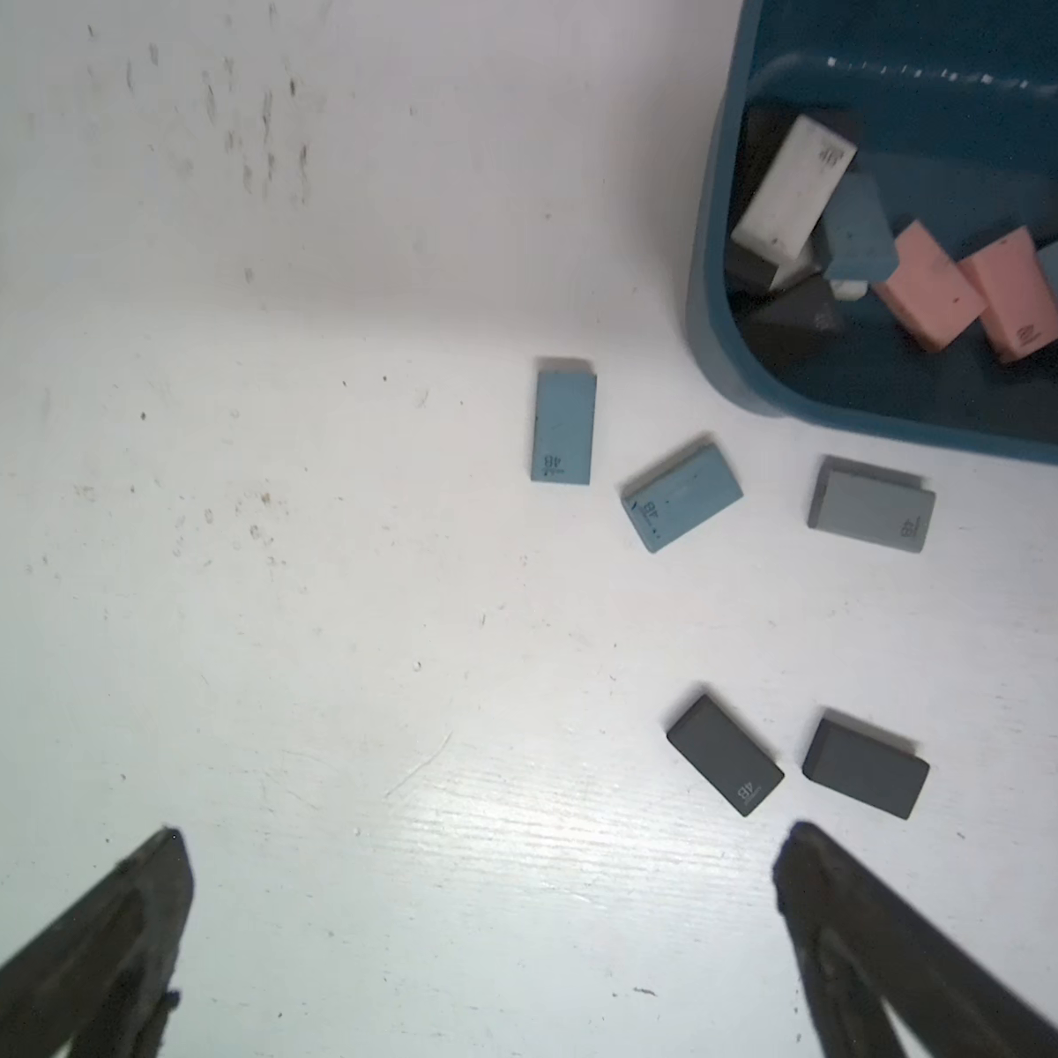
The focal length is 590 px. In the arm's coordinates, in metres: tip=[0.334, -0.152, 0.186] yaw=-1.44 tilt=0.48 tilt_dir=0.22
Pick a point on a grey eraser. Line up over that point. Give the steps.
Grey eraser: pixel (863, 509)
Going straight down, the gripper lands at: (506, 646)
Error right in the picture ≈ 0.149 m
Error up in the picture ≈ 0.056 m
Picture right, in the arm's axes = (cos(yaw), sin(yaw)) = (cos(-1.44), sin(-1.44)) = (0.130, -0.991)
Picture up, in the arm's axes = (-sin(yaw), cos(yaw)) = (0.991, 0.130)
Move = error right * picture right + error up * picture up = 0.149 * (0.130, -0.991) + 0.056 * (0.991, 0.130) = (0.075, -0.140) m
Goal = tip + move = (0.334, -0.152) + (0.075, -0.140) = (0.409, -0.292) m
Distance to move = sqrt(0.075^2 + (-0.140)^2) = 0.159 m
Lined up before moving (within 0.02 m)? 0.159 >= 0.02, so no
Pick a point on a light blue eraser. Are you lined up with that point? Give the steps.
Light blue eraser: pixel (693, 490)
Going straight down, the gripper lands at: (506, 646)
Error right in the picture ≈ 0.079 m
Error up in the picture ≈ 0.064 m
Picture right, in the arm's axes = (cos(yaw), sin(yaw)) = (cos(-1.44), sin(-1.44)) = (0.130, -0.991)
Picture up, in the arm's axes = (-sin(yaw), cos(yaw)) = (0.991, 0.130)
Move = error right * picture right + error up * picture up = 0.079 * (0.130, -0.991) + 0.064 * (0.991, 0.130) = (0.074, -0.070) m
Goal = tip + move = (0.334, -0.152) + (0.074, -0.070) = (0.408, -0.222) m
Distance to move = sqrt(0.074^2 + (-0.070)^2) = 0.102 m
Lined up (within 0.02 m)? 0.102 >= 0.02, so no
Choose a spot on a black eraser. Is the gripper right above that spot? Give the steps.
Black eraser: pixel (704, 736)
Going straight down, the gripper lands at: (506, 646)
Error right in the picture ≈ 0.084 m
Error up in the picture ≈ -0.034 m
Picture right, in the arm's axes = (cos(yaw), sin(yaw)) = (cos(-1.44), sin(-1.44)) = (0.130, -0.991)
Picture up, in the arm's axes = (-sin(yaw), cos(yaw)) = (0.991, 0.130)
Move = error right * picture right + error up * picture up = 0.084 * (0.130, -0.991) + (-0.034) * (0.991, 0.130) = (-0.023, -0.088) m
Goal = tip + move = (0.334, -0.152) + (-0.023, -0.088) = (0.311, -0.240) m
Distance to move = sqrt((-0.023)^2 + (-0.088)^2) = 0.091 m
Lined up (within 0.02 m)? 0.091 >= 0.02, so no
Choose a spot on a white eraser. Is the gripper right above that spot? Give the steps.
White eraser: pixel (775, 226)
Going straight down, the gripper lands at: (506, 646)
Error right in the picture ≈ 0.102 m
Error up in the picture ≈ 0.154 m
Picture right, in the arm's axes = (cos(yaw), sin(yaw)) = (cos(-1.44), sin(-1.44)) = (0.130, -0.991)
Picture up, in the arm's axes = (-sin(yaw), cos(yaw)) = (0.991, 0.130)
Move = error right * picture right + error up * picture up = 0.102 * (0.130, -0.991) + 0.154 * (0.991, 0.130) = (0.166, -0.081) m
Goal = tip + move = (0.334, -0.152) + (0.166, -0.081) = (0.500, -0.233) m
Distance to move = sqrt(0.166^2 + (-0.081)^2) = 0.185 m
Lined up (within 0.02 m)? 0.185 >= 0.02, so no
